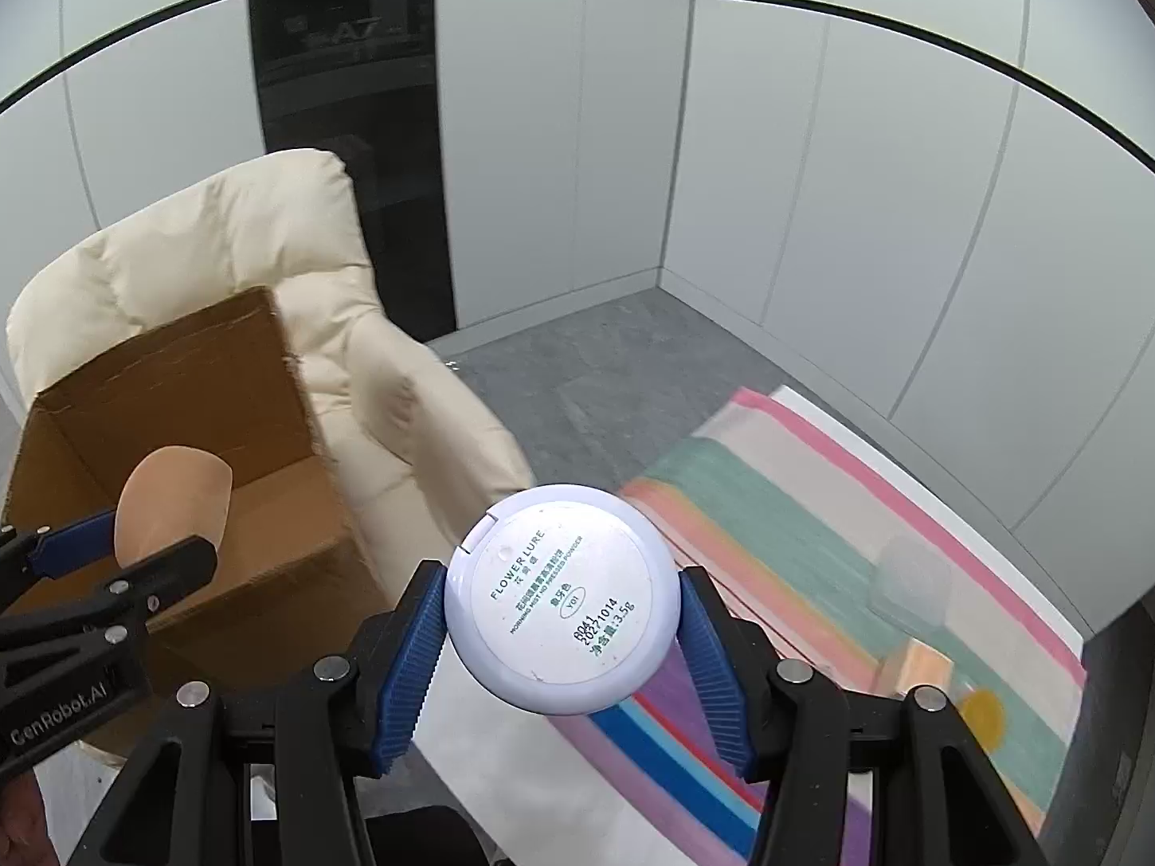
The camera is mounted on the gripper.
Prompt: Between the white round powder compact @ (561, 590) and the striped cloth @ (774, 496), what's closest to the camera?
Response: white round powder compact

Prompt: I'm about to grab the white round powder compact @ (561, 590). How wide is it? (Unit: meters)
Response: 0.054

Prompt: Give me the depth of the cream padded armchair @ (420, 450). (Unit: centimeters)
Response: 44.9

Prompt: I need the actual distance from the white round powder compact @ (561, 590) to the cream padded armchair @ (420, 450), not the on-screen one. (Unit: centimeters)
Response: 36.7

